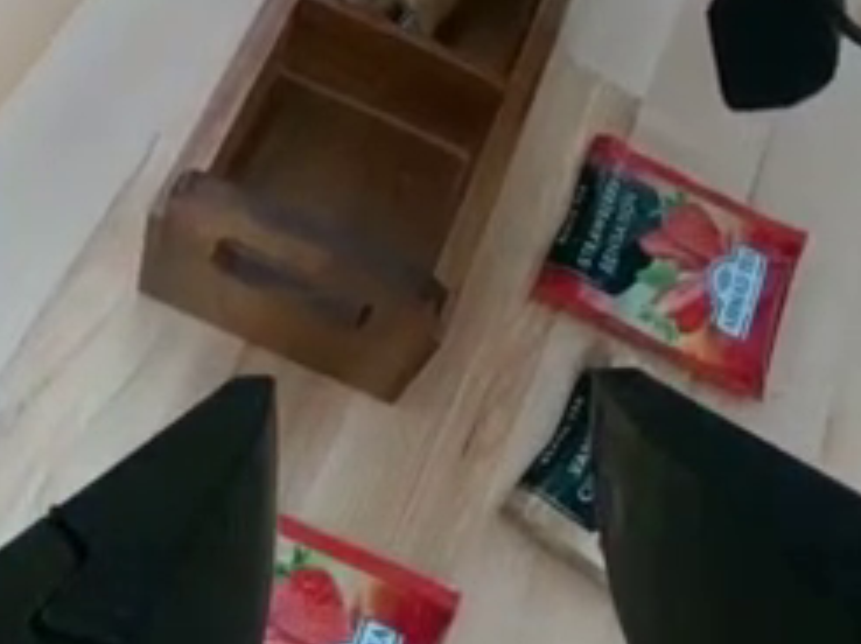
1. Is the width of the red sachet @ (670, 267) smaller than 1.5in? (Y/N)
N.
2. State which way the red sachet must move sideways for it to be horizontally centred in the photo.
left
